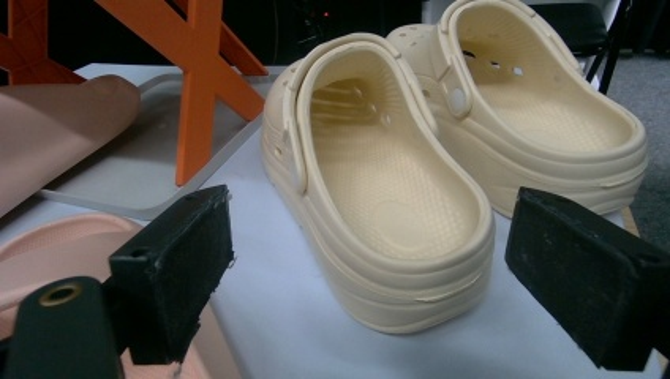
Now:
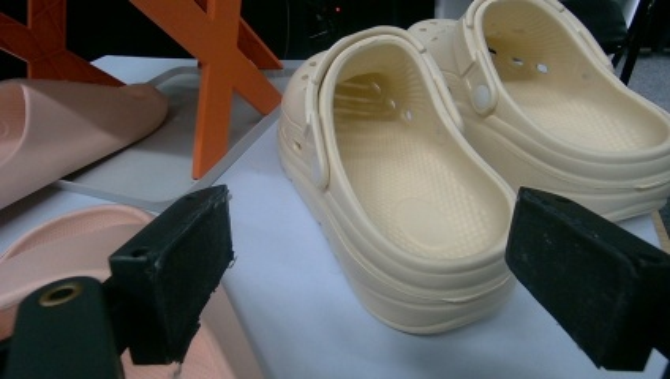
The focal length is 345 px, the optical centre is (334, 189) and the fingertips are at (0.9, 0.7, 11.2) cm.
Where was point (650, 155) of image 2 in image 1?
[616, 154]
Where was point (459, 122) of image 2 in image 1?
[433, 125]
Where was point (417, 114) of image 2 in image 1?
[395, 118]
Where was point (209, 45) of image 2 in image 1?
[189, 51]
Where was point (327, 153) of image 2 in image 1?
[305, 159]
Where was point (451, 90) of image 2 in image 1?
[428, 94]
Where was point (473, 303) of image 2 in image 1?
[446, 302]
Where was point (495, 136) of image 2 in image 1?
[471, 139]
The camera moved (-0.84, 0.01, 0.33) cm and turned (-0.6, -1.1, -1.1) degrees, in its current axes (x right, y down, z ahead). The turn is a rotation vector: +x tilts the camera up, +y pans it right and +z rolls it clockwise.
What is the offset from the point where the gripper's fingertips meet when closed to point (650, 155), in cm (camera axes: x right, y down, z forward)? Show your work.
Same point in image 1: (616, 154)
Lens distortion: small
Corrected for the turn = (616, 154) rotated by (0.6, 1.1, 1.1) degrees = (628, 155)
Parallax in x = 628 - 650 = -22 px
Pixels from centre = 628 - 334 = 294 px
Depth = (focal length * move right - pixels from centre * move ahead) / parallax = (345 * (-0.84) - 294 * 0.33) / (-22) = (-289.8 - 97.02) / (-22) = -386.82 / (-22) = 17.6 cm
Right of the camera: about 16.3 cm
Down from the camera: about -1.7 cm
From the fingertips = (right, down, depth) - fingertips = (16.3, -1.7, 17.6) - (0.9, 0.7, 11.2) = (15.4, -2.4, 6.4) cm
If I closed now, would that point be between the fingertips? no
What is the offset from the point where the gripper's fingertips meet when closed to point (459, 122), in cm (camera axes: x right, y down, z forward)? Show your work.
Same point in image 1: (433, 125)
Lens distortion: small
Corrected for the turn = (433, 125) rotated by (0.6, 1.1, 1.1) degrees = (442, 123)
Parallax in x = 442 - 459 = -17 px
Pixels from centre = 442 - 334 = 108 px
Depth = (focal length * move right - pixels from centre * move ahead) / parallax = (345 * (-0.84) - 108 * 0.33) / (-17) = (-289.8 - 35.64) / (-17) = -325.44 / (-17) = 19.1 cm
Right of the camera = (x - centre x) * depth / focal length = (459 - 334) * 19.1 / 345 = 6.9 cm
Down from the camera = (y - centre y) * depth / focal length = (122 - 189) * 19.1 / 345 = -3.7 cm
From the fingertips = (right, down, depth) - fingertips = (6.9, -3.7, 19.1) - (0.9, 0.7, 11.2) = (6.0, -4.4, 7.9) cm
If I closed now, would that point be between the fingertips? no
